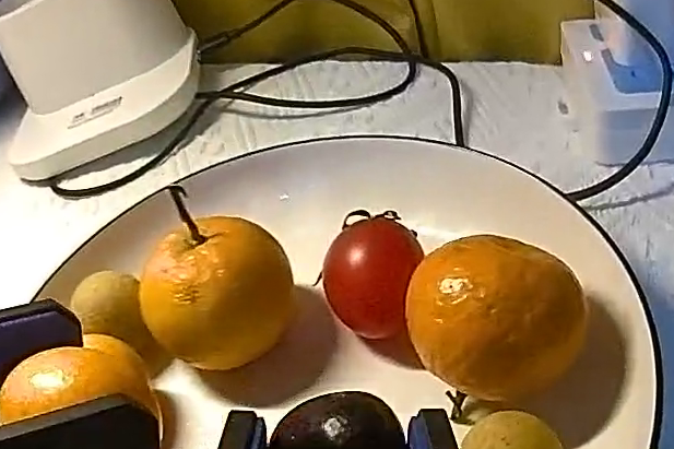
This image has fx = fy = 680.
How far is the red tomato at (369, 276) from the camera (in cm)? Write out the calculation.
True span ≈ 3.3 cm
Opposite edges: (355, 333), (385, 212)
Apparent span = √((385 - 355)² + (333 - 212)²) = 125 px
Distance = focal length × true span / apparent span = 680 × 3.3 / 125 = 18.0 cm
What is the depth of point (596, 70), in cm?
22.9
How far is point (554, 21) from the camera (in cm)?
26.8
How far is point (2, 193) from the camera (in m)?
0.299
